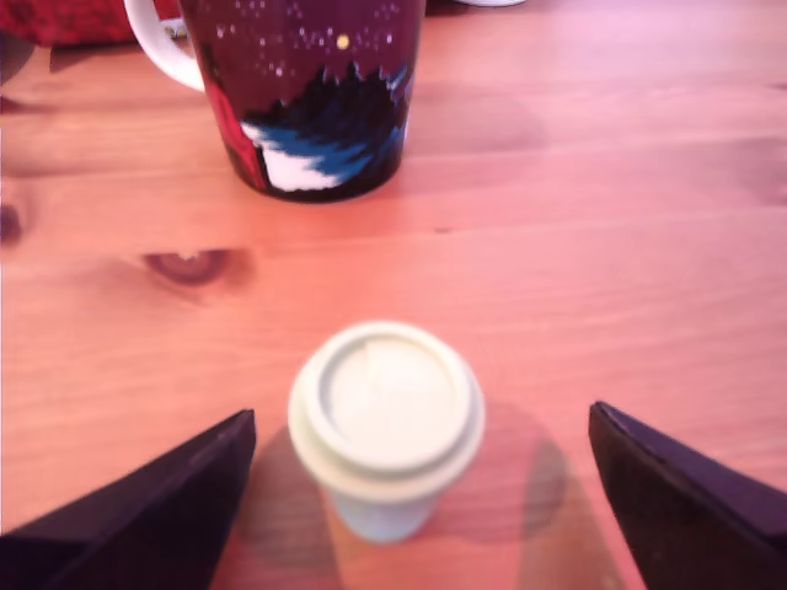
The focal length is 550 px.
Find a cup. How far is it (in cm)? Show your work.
Position in the image: (386, 412)
Edge pixels: (327, 494), (440, 342)
Apparent span = sqrt((440 - 327)**2 + (494 - 342)**2) = 189 px
Actual span ~ 3.5 cm
Distance = focal length * actual span / apparent span = 550 * 3.5 / 189 = 10.2 cm
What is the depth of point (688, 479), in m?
0.09
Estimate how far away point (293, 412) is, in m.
0.10
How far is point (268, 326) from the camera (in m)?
0.17
